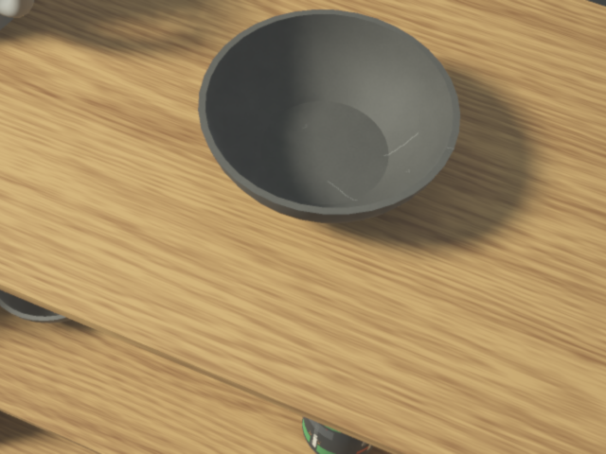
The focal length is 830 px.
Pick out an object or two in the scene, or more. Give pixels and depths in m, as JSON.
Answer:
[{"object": "bowl", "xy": [329, 114], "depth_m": 0.390}]

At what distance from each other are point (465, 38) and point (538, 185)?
0.310 ft

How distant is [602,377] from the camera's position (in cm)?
33.1

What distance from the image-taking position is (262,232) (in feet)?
1.180

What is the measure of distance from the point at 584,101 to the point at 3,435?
0.637 meters

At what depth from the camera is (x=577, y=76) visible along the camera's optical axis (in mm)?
415

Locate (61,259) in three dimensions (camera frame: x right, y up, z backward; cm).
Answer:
(-10.1, -1.4, -34.9)

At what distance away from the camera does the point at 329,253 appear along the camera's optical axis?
0.355 meters

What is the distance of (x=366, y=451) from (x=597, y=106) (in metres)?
0.272

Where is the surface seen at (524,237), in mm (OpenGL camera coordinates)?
(98, -5, -364)

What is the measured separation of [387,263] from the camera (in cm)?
35.4

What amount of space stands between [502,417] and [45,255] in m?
0.198

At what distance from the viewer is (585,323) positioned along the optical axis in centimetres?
34.3

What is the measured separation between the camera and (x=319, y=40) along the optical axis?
0.386 metres

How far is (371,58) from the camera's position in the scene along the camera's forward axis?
386 millimetres
